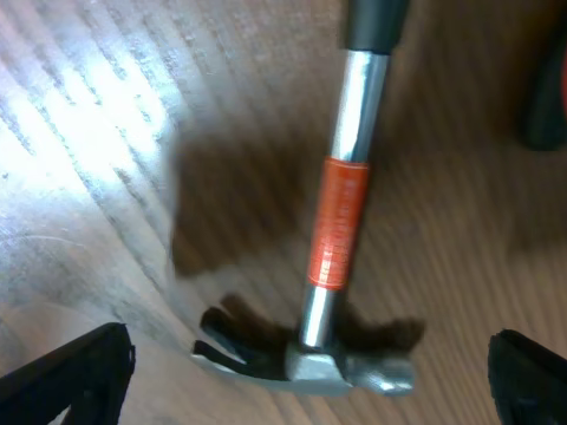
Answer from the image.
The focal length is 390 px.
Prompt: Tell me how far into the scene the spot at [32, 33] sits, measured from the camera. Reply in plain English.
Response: The camera is 8.7 cm from the spot at [32, 33].

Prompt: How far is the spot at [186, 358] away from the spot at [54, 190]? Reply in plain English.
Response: Roughly 6.4 cm in a straight line.

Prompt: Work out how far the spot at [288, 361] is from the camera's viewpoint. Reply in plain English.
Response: The camera is 11.6 cm from the spot at [288, 361].

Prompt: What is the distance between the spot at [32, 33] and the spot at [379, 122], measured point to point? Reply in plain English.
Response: Somewhere around 8.1 cm.

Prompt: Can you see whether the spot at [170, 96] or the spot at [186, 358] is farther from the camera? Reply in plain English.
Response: The spot at [186, 358], by depth.

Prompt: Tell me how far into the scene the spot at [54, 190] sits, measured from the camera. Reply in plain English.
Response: Close to 10.3 cm.

